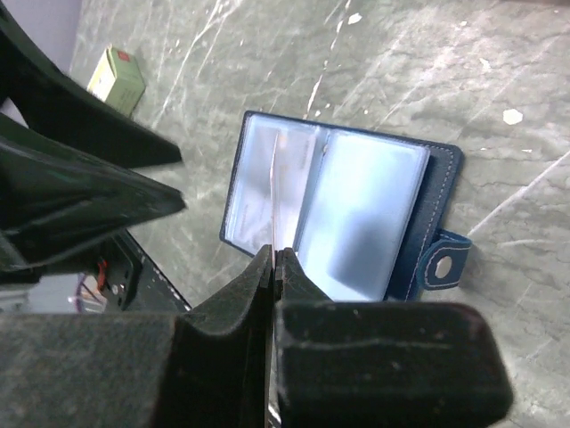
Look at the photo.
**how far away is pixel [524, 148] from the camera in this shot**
15.4 centimeters.

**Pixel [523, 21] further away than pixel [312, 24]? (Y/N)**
N.

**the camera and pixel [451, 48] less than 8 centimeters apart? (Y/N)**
N.

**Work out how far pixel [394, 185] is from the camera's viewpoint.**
Close to 18.1 centimeters.

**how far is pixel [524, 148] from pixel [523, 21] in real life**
Somewhere around 5.7 centimeters.

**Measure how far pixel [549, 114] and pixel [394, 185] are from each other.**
My estimate is 7.2 centimeters.

